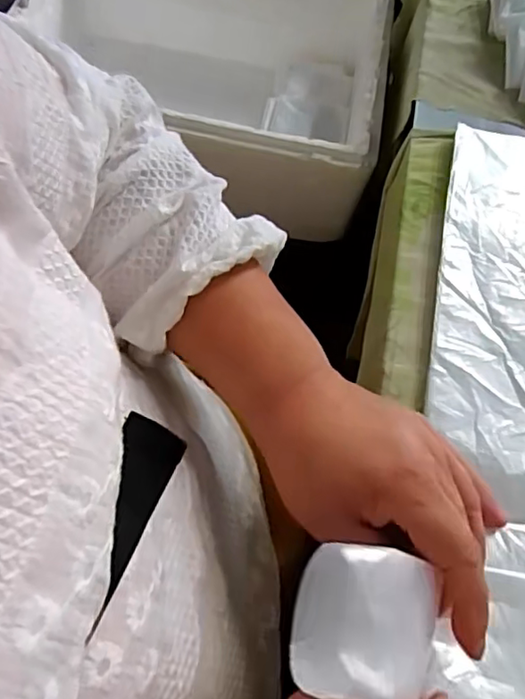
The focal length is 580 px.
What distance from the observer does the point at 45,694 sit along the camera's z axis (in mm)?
209

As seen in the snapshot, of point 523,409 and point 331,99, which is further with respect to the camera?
point 331,99

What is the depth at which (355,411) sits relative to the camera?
12.96 inches

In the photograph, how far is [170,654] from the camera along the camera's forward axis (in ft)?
0.966

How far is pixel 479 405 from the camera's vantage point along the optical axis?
392mm

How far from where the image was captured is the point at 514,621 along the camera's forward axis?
356mm

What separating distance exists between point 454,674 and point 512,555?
6.9 cm

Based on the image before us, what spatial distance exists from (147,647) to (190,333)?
0.145m

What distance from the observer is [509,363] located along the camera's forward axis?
0.401m

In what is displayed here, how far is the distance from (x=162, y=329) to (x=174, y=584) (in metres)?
0.123

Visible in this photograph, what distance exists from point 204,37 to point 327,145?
1.026 ft

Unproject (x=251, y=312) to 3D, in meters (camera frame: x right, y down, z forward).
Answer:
(-0.007, -0.025, 0.342)

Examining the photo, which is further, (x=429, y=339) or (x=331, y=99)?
(x=331, y=99)

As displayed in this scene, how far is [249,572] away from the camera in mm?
415

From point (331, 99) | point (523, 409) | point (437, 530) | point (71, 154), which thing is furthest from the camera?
point (331, 99)

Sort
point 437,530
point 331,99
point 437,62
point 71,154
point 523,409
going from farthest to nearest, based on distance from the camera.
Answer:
point 331,99, point 437,62, point 523,409, point 437,530, point 71,154

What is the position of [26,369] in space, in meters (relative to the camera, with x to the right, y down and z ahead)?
(-0.082, 0.005, 0.204)

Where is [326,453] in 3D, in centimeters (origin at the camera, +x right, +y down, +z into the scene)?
(3.2, 4.8, 32.1)

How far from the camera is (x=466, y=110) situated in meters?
0.476

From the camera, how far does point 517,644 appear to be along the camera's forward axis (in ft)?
1.159

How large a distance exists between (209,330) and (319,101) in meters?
0.430

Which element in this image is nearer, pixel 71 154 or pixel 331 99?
pixel 71 154

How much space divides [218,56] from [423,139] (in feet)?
1.268
